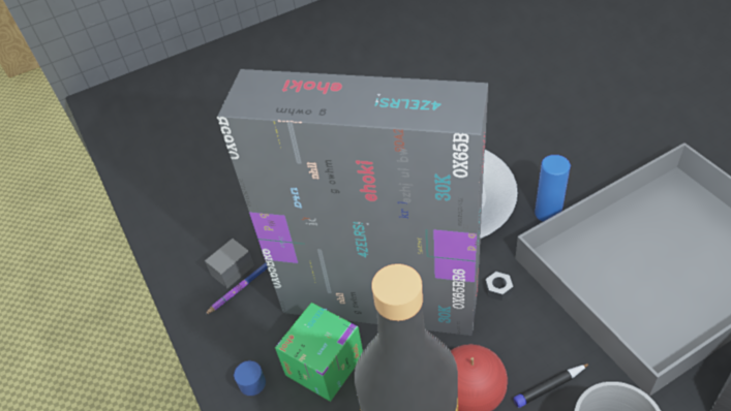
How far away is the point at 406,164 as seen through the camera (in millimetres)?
560

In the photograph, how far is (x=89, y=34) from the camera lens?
1030mm

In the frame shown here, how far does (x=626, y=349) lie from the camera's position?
0.672 m

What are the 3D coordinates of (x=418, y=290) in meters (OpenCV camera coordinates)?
(0.032, 0.051, 0.420)

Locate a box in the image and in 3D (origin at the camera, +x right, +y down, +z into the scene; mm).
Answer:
(320, 351), at (-44, 141, 675)

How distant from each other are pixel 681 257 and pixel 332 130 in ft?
1.491

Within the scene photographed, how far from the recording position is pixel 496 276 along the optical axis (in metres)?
0.768

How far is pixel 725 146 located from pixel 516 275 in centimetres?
33.9

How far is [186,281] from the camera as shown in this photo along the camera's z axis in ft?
2.691

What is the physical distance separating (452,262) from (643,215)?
302 mm

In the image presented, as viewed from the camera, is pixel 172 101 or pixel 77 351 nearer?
pixel 172 101

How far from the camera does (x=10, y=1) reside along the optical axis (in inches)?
37.37

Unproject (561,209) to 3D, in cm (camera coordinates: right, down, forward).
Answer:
(23.0, 0.4, 82.0)

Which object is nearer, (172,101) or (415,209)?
(415,209)

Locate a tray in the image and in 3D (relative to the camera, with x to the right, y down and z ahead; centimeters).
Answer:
[671,264], at (33.8, 6.6, 76.9)

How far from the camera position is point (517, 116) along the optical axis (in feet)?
3.129

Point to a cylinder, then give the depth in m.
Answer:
[551,187], 0.781 m

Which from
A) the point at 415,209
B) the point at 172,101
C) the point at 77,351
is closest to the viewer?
the point at 415,209

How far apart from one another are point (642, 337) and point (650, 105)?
36.8cm

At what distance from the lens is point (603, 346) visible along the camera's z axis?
2.324ft
